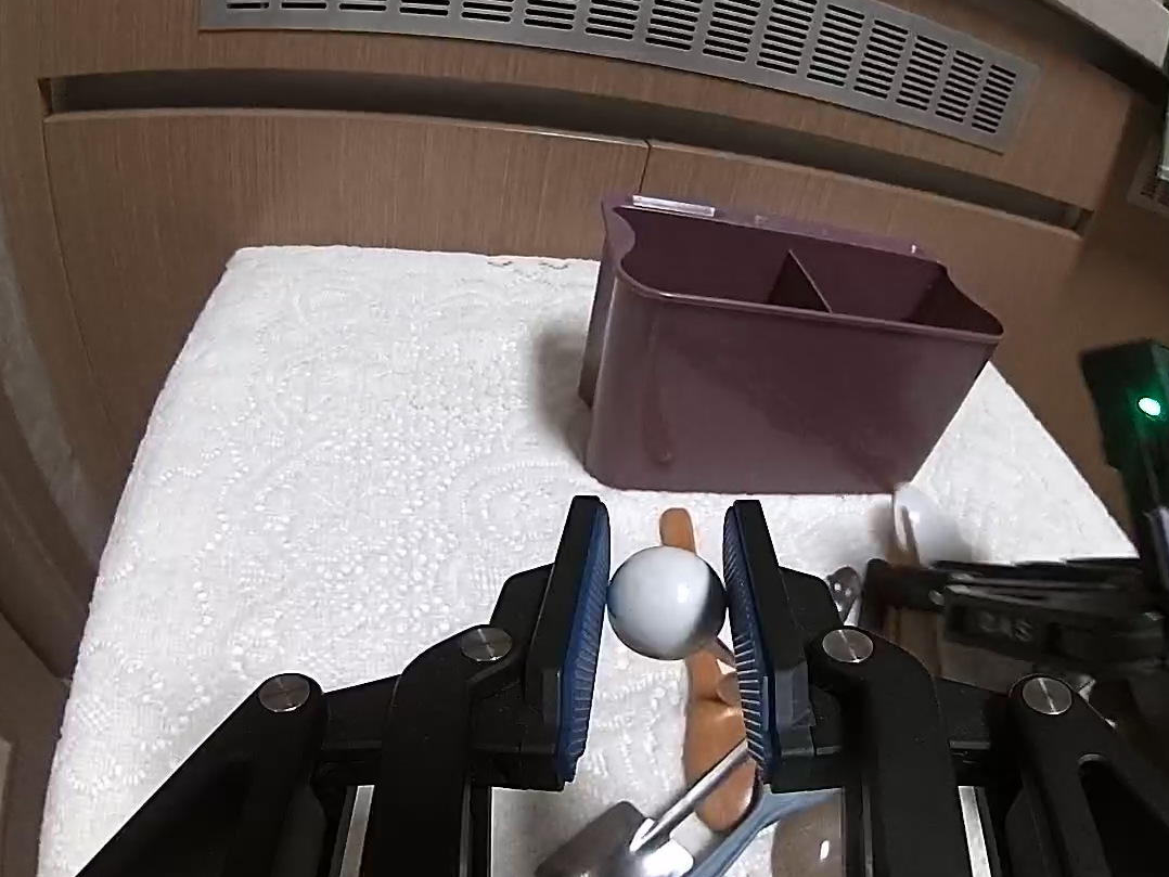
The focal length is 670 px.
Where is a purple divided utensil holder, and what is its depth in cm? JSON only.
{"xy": [758, 352], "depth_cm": 26.3}
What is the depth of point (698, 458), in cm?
29.5
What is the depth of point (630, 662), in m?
0.227
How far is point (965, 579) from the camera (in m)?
0.230
